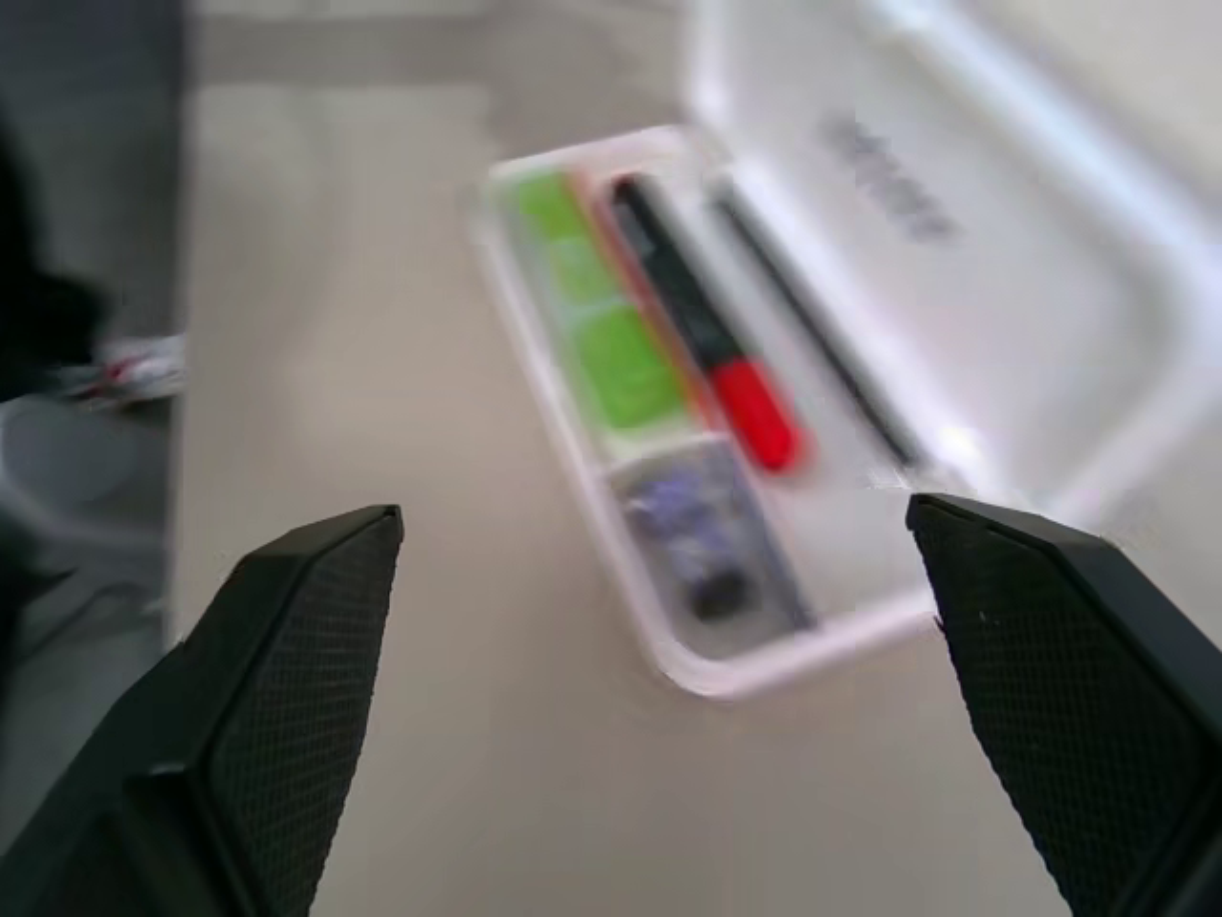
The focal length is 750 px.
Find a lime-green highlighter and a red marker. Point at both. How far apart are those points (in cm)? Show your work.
Lime-green highlighter: at (631, 373), depth ≈ 24.0 cm
Red marker: at (753, 409), depth ≈ 22.1 cm
Difference in the image plane ≈ 3.7 cm
Depth difference = 24.0 - 22.1 = 1.9 cm
Straight-line distance = sqrt(difference in the image plane^2 + depth difference^2) = sqrt(3.7^2 + 1.9^2) = 4.2 cm
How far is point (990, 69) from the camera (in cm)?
16.4
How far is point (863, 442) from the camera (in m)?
0.22
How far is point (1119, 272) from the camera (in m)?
0.14
